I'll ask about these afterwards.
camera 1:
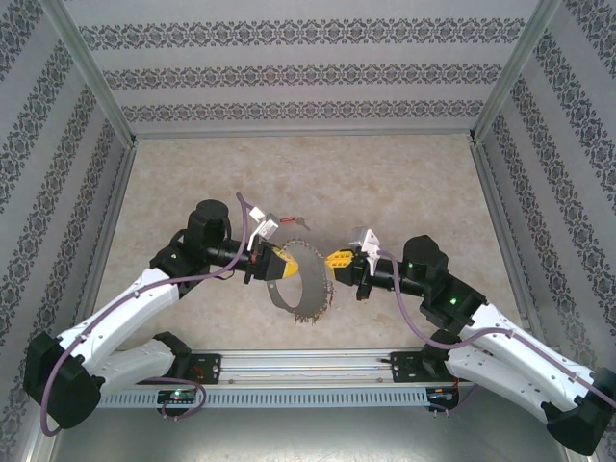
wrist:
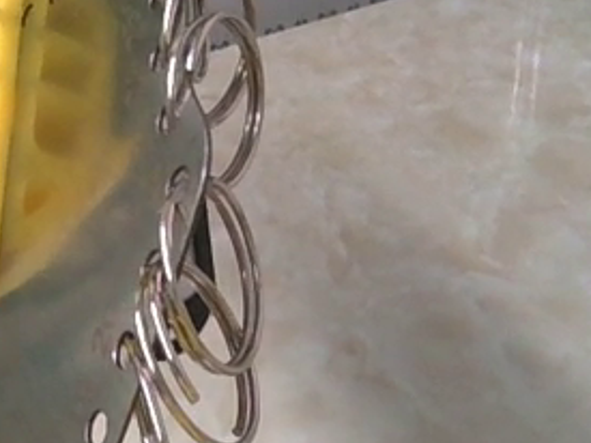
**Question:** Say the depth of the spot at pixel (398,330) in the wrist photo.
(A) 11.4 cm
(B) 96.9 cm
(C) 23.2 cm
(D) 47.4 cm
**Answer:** D

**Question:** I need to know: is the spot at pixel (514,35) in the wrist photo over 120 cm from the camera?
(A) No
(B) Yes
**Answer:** A

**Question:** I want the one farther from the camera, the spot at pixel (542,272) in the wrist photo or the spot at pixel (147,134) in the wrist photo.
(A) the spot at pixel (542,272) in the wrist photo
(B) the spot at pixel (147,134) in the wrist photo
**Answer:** A

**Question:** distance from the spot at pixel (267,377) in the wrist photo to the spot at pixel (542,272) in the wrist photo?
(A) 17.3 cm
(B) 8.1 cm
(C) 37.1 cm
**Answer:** A

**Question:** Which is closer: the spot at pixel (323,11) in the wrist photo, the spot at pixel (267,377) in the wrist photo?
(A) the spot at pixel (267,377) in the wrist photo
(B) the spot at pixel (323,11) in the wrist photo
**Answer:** A

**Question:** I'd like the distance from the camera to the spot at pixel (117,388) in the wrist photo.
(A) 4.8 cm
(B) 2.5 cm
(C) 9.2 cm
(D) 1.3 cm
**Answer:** C

